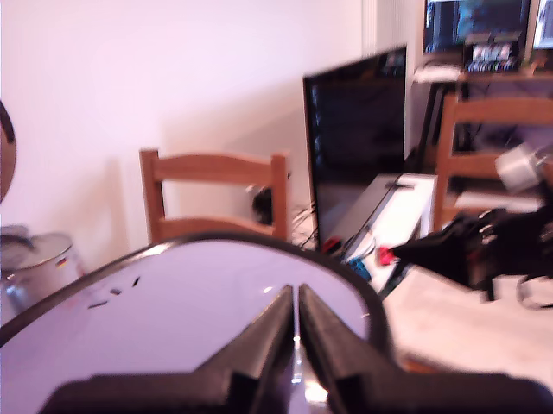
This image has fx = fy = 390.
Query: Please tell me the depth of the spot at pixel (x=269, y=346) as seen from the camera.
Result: approximately 3.5 inches
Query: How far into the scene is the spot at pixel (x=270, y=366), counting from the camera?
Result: approximately 3.3 inches
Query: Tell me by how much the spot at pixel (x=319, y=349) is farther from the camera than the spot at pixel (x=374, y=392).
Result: approximately 1.4 inches
